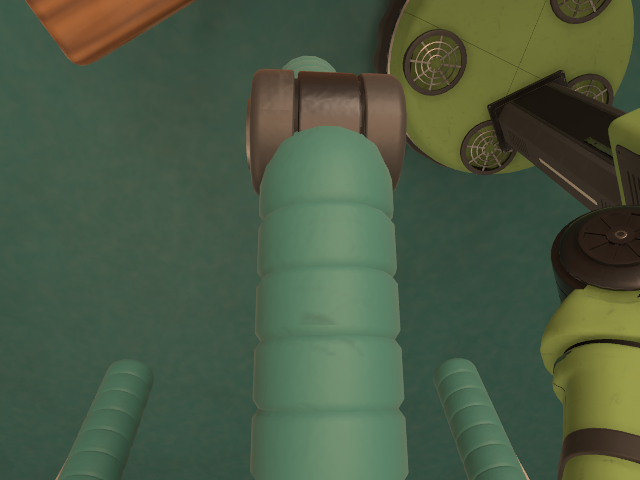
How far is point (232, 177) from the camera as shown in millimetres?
1382

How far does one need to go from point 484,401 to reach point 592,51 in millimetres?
1131

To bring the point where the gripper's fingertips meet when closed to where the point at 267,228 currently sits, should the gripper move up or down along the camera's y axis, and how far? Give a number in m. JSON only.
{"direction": "up", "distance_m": 0.017}

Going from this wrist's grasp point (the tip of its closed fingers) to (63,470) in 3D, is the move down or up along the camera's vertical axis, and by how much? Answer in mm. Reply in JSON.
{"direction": "down", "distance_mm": 38}

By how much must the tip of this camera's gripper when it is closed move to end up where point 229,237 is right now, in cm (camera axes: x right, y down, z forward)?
(-28.5, -2.4, 135.3)

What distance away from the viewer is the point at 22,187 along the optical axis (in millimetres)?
1378

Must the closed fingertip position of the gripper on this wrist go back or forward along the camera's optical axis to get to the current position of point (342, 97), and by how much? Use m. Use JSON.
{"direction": "back", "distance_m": 0.084}

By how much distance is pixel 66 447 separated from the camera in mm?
1961

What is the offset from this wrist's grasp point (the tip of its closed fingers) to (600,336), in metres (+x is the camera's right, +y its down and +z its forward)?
(0.190, 0.047, 0.174)

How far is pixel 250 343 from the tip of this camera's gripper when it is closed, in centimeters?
163.7

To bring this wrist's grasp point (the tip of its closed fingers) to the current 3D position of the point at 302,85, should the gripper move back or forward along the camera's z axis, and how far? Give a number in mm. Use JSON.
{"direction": "back", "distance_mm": 83}

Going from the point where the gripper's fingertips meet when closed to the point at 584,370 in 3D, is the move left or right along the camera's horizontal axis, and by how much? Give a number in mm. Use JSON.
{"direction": "right", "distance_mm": 174}

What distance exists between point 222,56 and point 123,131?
35.8cm

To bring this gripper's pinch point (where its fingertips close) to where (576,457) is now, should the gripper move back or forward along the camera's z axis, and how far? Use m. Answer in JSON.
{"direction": "forward", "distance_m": 0.132}

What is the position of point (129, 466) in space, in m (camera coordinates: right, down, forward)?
(-0.840, 0.998, 2.036)

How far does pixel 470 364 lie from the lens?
0.468ft

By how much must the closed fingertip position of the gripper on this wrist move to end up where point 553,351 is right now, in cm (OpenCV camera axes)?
(17.6, 6.5, 20.7)

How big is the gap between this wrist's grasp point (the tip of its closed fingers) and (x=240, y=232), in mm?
1368

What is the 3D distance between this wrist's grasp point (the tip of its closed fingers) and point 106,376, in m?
0.061

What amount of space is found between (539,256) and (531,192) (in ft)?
0.816
